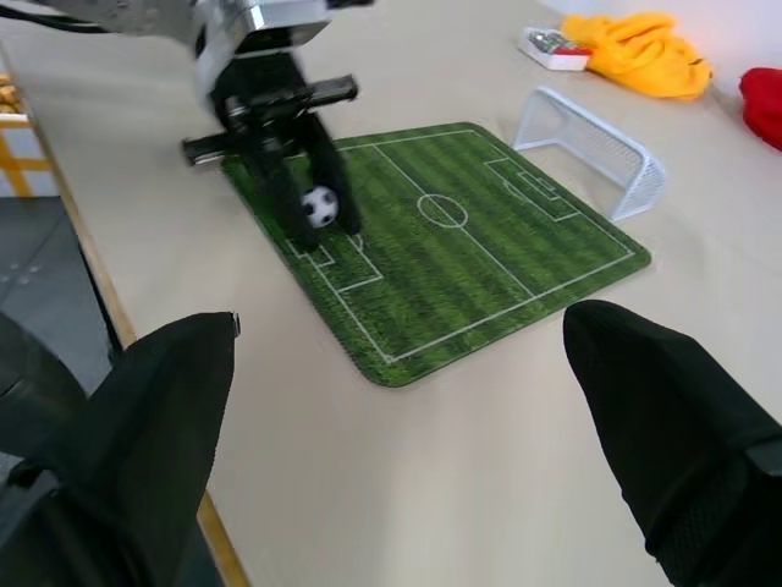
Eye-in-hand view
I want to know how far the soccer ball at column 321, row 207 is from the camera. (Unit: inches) About 10.6 inches
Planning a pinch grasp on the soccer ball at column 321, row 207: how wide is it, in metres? About 0.019 metres
